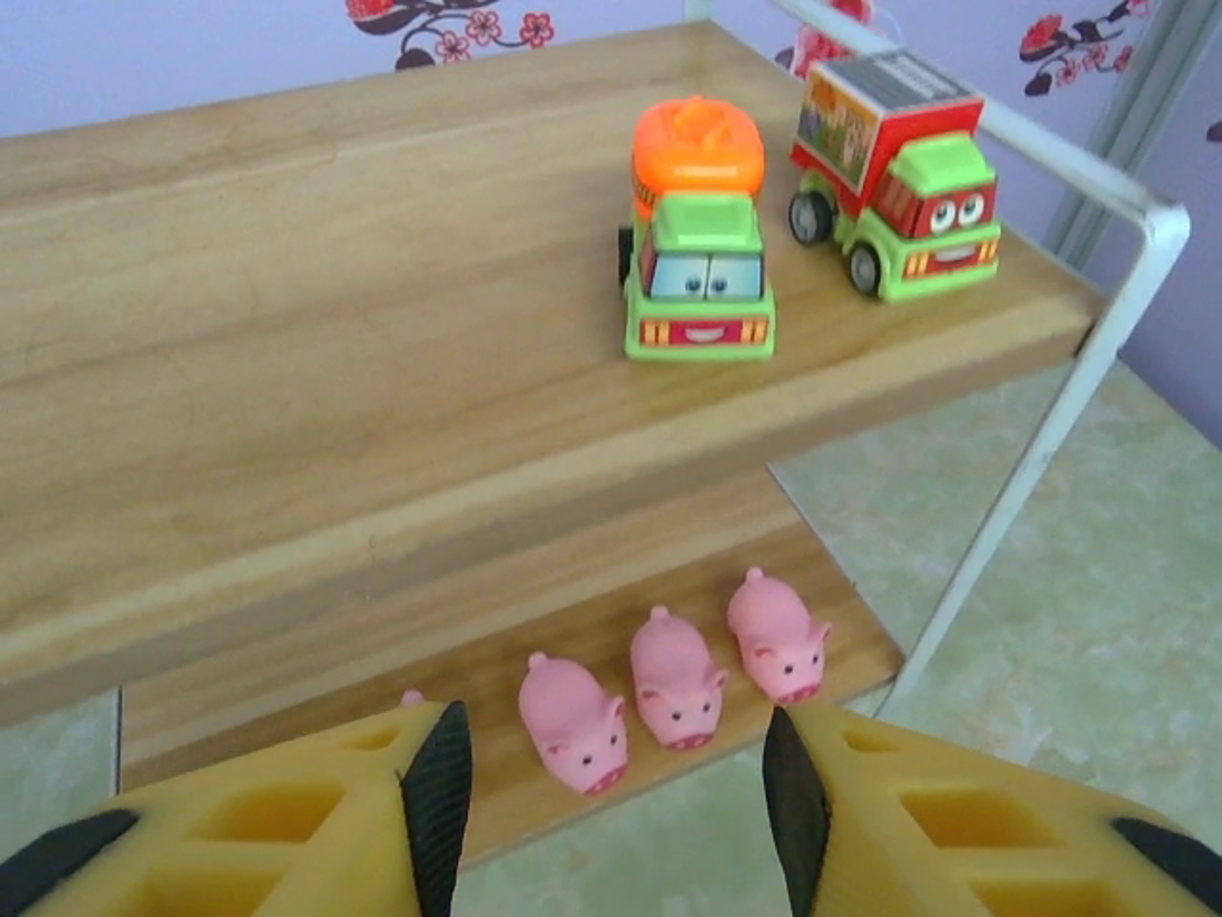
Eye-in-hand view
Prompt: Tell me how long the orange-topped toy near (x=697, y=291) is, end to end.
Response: about 2.1 inches

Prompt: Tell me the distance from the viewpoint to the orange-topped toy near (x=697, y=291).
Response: about 5.6 inches

